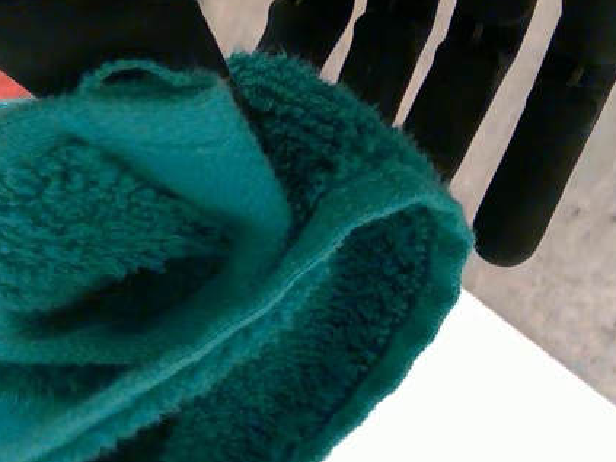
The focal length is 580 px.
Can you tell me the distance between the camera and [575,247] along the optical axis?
24.79 inches

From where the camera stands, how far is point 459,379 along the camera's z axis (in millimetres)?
486

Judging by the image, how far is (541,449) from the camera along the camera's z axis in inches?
17.72

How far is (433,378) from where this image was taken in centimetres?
46.5

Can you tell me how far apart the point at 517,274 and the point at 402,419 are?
13.37 inches

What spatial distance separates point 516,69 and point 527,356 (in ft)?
1.07

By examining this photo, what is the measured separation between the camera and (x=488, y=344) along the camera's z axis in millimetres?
580

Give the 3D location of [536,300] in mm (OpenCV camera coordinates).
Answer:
(267, 82, 657)

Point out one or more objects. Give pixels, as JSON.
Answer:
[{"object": "green towel", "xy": [158, 340]}]

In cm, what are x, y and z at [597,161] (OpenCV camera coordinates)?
(31.6, -7.6, 61.3)

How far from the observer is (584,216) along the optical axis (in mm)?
623

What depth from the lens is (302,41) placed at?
138 mm

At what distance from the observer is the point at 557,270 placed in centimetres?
64.3

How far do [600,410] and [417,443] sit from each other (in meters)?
0.31
